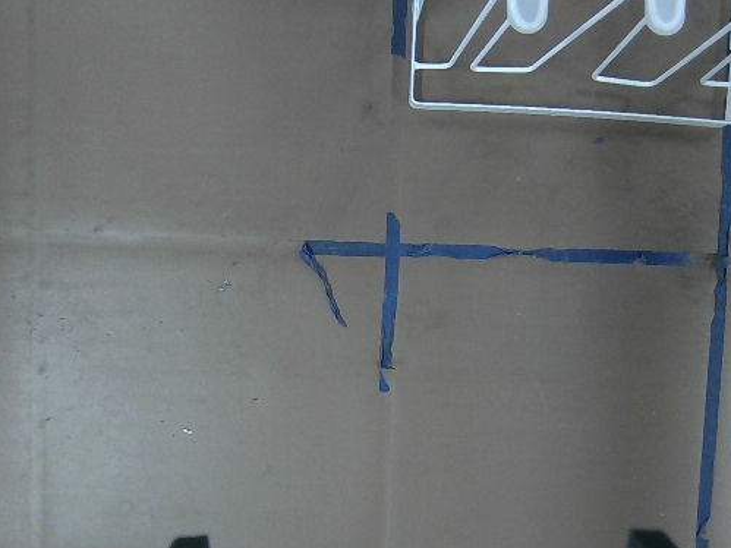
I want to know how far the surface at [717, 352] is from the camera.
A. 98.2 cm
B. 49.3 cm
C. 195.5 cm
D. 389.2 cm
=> B.
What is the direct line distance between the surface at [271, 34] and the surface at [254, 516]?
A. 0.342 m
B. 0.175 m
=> A.
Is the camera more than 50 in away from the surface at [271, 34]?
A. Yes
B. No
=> B.
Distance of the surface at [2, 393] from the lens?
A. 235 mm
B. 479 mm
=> B.
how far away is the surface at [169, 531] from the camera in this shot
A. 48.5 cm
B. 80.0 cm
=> A.
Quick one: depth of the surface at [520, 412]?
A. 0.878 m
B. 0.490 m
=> B.
